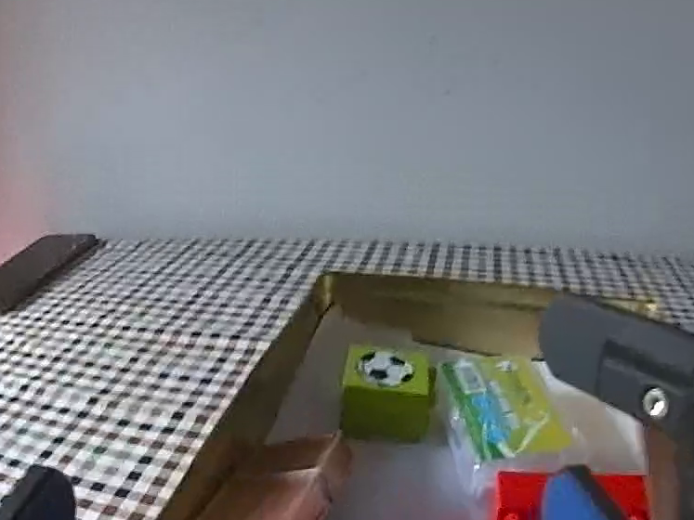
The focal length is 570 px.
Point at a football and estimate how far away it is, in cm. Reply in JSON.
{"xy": [386, 392], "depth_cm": 24.1}
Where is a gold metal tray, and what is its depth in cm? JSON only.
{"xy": [231, 418], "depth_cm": 21.5}
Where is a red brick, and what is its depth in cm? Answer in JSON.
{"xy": [519, 515], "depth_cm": 17.7}
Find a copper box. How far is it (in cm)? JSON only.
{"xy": [273, 506], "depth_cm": 17.8}
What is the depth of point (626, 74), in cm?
40.8
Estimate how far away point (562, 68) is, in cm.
42.1
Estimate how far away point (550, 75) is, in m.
0.427
